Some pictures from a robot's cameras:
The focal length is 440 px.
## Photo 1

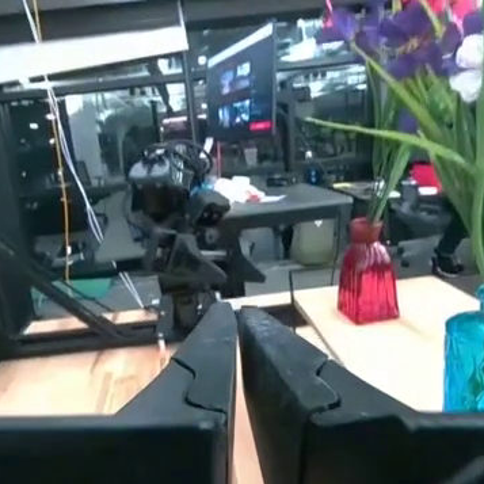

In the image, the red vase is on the right.
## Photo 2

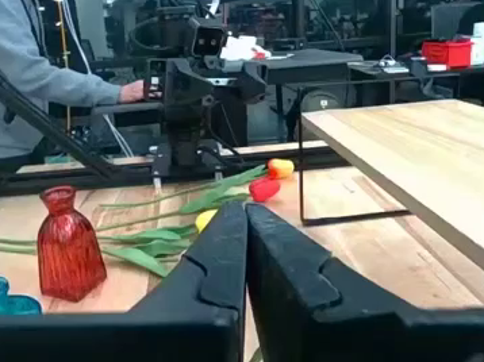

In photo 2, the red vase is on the left.
